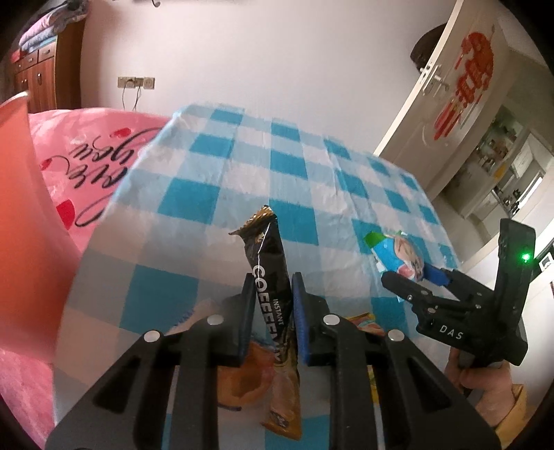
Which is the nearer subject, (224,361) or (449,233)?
(224,361)

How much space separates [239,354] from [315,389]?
115 millimetres

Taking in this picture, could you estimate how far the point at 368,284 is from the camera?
212 mm

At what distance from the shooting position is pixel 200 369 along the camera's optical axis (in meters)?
0.052

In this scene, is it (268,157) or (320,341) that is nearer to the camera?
(320,341)

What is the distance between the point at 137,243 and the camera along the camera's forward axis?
0.517ft

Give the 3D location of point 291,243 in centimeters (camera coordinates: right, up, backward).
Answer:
(1.8, -1.7, -21.4)

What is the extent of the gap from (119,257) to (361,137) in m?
1.609

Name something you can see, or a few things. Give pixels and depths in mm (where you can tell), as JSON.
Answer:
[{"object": "orange-yellow snack bag", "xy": [242, 381]}, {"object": "pink bedspread", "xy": [94, 152]}, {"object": "orange-red container wall", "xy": [24, 225]}, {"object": "black instant-coffee sachet", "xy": [268, 277], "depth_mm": 107}]

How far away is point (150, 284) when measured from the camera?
14.3 centimetres

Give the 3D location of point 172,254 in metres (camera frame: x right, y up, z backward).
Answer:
(-0.086, -0.024, -0.165)

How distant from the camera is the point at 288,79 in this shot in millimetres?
1097

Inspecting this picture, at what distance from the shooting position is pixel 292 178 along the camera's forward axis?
0.928ft

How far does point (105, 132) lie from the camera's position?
37.2 cm

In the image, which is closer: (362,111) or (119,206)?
(119,206)

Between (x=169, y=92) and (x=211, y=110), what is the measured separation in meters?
1.216

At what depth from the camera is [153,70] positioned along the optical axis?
3.194 feet

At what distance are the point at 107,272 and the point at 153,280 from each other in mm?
44
